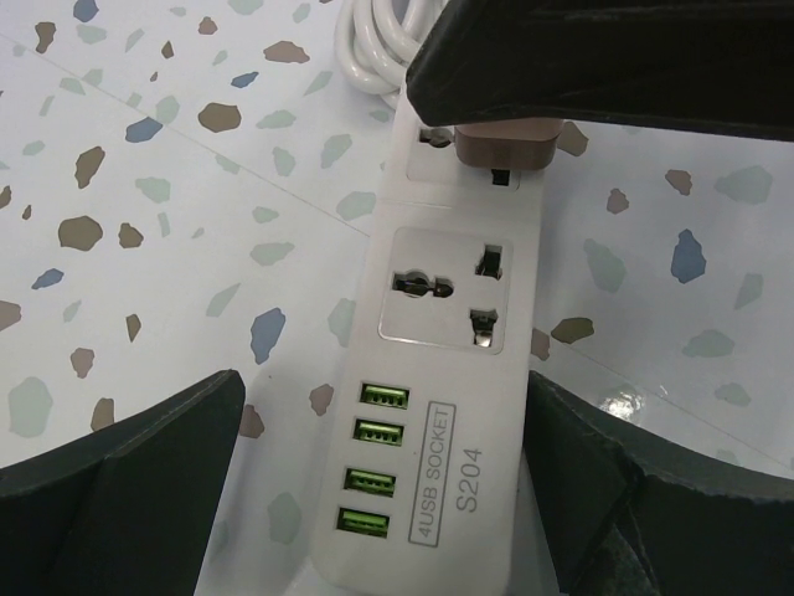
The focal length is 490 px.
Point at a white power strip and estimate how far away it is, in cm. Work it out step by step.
Position in the image: (417, 508)
Opposite edges: (351, 340), (529, 368)
Span in the image = sqrt((529 - 351)**2 + (368 - 340)**2) = 180 px
Actual span ~ 4.7 cm
Depth = focal length * actual span / span in the image = 490 * 4.7 / 180 = 12.8 cm
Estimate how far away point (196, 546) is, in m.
0.11
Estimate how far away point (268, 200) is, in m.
0.18
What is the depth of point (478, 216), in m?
0.14
